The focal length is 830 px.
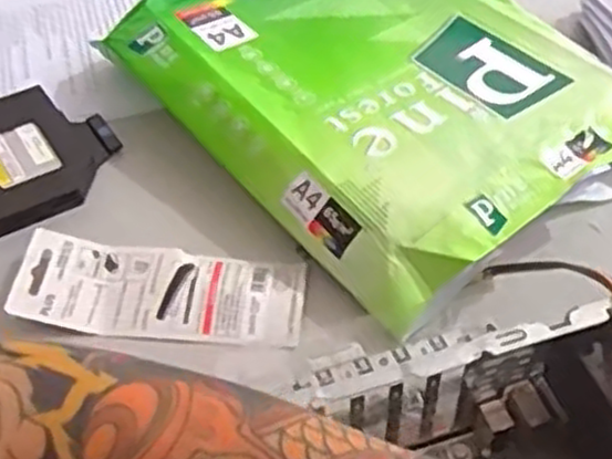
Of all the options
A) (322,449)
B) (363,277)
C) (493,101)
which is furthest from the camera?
(493,101)

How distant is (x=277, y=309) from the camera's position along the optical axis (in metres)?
0.533

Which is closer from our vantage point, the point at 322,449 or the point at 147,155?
the point at 322,449

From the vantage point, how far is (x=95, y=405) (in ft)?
1.036

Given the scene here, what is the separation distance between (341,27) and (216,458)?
43.5 cm

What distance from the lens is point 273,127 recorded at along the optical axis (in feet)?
1.829

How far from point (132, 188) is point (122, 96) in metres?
0.105

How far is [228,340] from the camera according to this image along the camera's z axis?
521mm

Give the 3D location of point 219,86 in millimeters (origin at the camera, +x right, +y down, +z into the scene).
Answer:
(-62, -102, 595)

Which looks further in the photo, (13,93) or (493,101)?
(13,93)

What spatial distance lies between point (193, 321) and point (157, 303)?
0.027m

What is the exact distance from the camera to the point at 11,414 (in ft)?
1.047

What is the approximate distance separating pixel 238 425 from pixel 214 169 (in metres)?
0.370

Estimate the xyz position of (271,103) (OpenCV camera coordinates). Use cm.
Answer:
(-2.4, -8.9, 58.6)

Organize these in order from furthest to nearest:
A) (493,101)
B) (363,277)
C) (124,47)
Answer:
(124,47) → (493,101) → (363,277)

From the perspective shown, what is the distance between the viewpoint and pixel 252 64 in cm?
62.9

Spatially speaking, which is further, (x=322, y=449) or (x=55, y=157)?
(x=55, y=157)

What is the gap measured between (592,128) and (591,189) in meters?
0.068

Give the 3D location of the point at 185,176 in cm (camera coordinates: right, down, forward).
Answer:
(-9.5, -4.2, 65.3)

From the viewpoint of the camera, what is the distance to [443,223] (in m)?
0.507

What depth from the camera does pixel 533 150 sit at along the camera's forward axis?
53.8 cm

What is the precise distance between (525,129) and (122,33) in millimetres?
325

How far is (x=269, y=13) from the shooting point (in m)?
0.679
